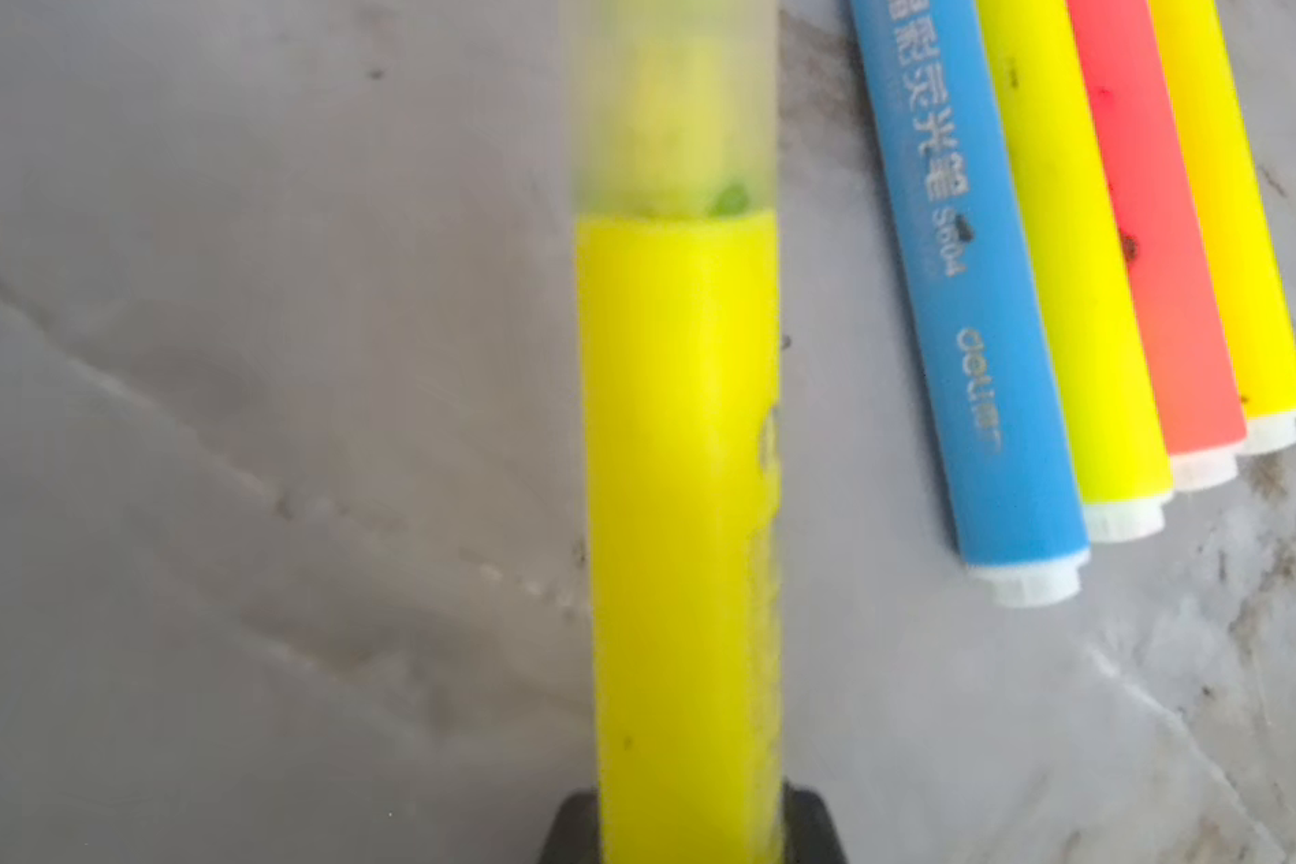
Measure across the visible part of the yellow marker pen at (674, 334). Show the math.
True size ~ 1.4 cm
Endpoints: (579, 336), (777, 332)
Size in the image = sqrt((777 - 579)**2 + (336 - 332)**2) = 198 px
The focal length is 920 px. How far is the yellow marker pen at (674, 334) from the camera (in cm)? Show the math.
Depth = focal length * true size / size in the image = 920 * 1.4 / 198 = 6.5 cm
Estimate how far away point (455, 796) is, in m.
0.094
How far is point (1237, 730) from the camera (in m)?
0.143
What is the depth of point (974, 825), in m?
0.121
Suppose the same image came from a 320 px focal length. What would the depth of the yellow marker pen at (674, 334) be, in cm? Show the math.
Depth = focal length * true size / size in the image = 320 * 1.4 / 198 = 2.3 cm
